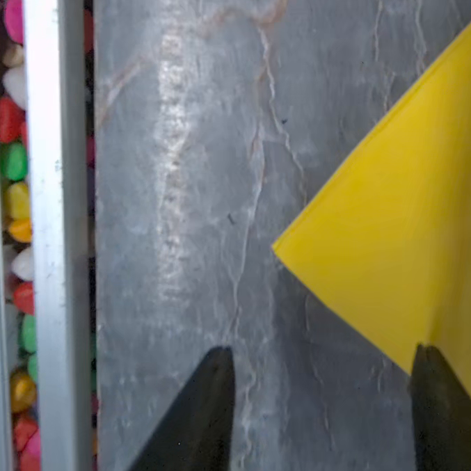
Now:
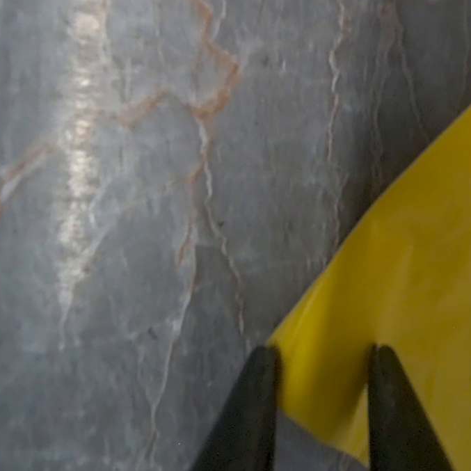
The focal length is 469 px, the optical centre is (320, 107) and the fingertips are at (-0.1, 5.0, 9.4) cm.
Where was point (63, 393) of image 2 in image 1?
[162, 269]
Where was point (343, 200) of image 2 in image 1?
[391, 98]
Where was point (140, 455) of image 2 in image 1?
[226, 327]
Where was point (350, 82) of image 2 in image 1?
out of view
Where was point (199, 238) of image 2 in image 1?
[266, 135]
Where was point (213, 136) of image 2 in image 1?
[273, 43]
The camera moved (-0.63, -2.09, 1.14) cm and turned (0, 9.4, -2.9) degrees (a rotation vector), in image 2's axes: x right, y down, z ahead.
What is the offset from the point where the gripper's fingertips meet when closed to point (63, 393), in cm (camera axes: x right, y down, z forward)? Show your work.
In image 1: (162, 269)
Lens distortion: small
Without the rotation = (162, 269) rotated by (0, -9.4, 2.9) degrees = (62, 270)
Parallax in y = 270 − 393 = -123 px
Pixels from centre = 270 − 107 = 163 px
Depth = (focal length × move down − pixels from centre × move ahead) / parallax = (469 × (-2.09) − 163 × 1.14) / (-123) = (-980.21 − 185.82) / (-123) = -1166.03 / (-123) = 9.5 cm
Right of the camera ≈ -5.2 cm
Down from the camera ≈ 5.5 cm
Offset = (right, down, depth) − fingertips = (-5.2, 5.5, 9.5) − (-0.1, 5.0, 9.4) = (-5.1, 0.5, 0.1) cm
Between the fingers? no
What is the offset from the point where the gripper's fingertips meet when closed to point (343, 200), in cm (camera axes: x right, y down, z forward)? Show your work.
In image 1: (391, 98)
Lens distortion: small
Without the rotation = (391, 98) rotated by (0, -9.4, 2.9) degrees = (314, 100)
Parallax in y = 100 − 200 = -100 px
Pixels from centre = 100 − 107 = -7 px
Depth = (focal length × move down − pixels from centre × move ahead) / parallax = (469 × (-2.09) − (-7) × 1.14) / (-100) = (-980.21 − (-7.98)) / (-100) = -972.23 / (-100) = 9.7 cm
Right of the camera = (x − centre x) × depth / focal length = (343 − 320) × 9.7 / 469 = 0.5 cm
Down from the camera = (y − centre y) × depth / focal length = (200 − 107) × 9.7 / 469 = 1.9 cm
Offset = (right, down, depth) − fingertips = (0.5, 1.9, 9.7) − (-0.1, 5.0, 9.4) = (0.6, -3.1, 0.3) cm
Between the fingers? no
